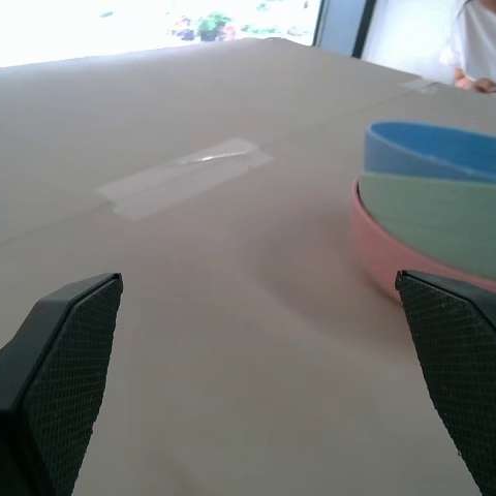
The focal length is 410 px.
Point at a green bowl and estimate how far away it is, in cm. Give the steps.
Pixel: (490, 231)
Edges: (453, 266), (461, 181)
Apparent span = √((461 − 453)² + (266 − 181)²) = 85 px
Physical span ≈ 4.3 cm
Distance = focal length × physical span / apparent span = 410 × 4.3 / 85 = 20.7 cm
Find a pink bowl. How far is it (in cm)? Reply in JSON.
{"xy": [382, 253], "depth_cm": 22.6}
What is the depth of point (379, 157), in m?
0.227
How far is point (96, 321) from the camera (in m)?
0.085
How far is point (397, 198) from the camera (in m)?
0.212
